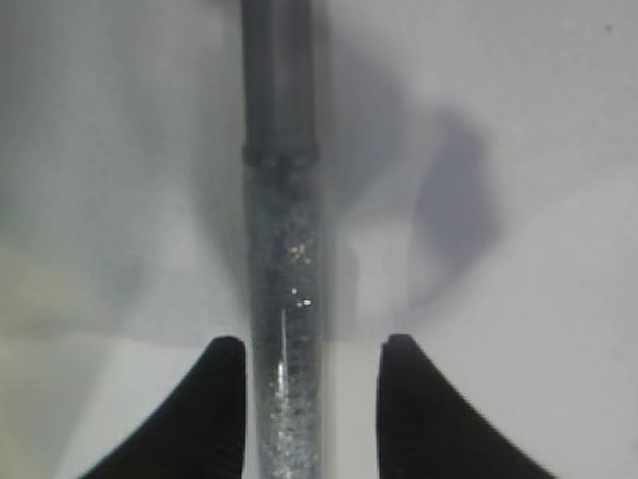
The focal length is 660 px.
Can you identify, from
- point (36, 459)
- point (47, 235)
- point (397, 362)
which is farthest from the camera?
point (36, 459)

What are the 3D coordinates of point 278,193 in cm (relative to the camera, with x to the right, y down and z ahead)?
(-0.8, -0.8, 12.2)

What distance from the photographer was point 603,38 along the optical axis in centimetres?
11.7

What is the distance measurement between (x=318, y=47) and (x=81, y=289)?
67 millimetres

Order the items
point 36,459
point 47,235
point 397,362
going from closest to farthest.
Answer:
1. point 397,362
2. point 47,235
3. point 36,459

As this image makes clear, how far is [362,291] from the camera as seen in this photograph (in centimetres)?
13.5

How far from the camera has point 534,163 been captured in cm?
12.6

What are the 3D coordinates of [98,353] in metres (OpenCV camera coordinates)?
(-0.046, 0.024, 0.138)

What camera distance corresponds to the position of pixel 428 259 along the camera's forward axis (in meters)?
0.133

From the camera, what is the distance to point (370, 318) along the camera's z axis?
137 millimetres

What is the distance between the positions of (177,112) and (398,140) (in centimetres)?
4.1

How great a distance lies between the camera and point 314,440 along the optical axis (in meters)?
0.144

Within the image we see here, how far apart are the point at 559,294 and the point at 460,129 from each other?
41 mm

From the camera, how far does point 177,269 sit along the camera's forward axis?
5.17 inches

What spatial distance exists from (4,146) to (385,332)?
0.083 meters

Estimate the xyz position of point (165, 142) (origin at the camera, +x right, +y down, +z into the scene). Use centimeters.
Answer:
(-2.9, -1.8, 12.1)

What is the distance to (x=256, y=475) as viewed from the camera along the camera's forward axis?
0.152m

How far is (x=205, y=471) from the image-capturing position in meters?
0.081

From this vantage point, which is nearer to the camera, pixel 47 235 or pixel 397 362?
pixel 397 362

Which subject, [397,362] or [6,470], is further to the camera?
[6,470]

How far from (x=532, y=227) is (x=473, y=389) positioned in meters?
0.038

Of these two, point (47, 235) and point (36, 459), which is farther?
point (36, 459)

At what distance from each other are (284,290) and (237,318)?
0.045 feet
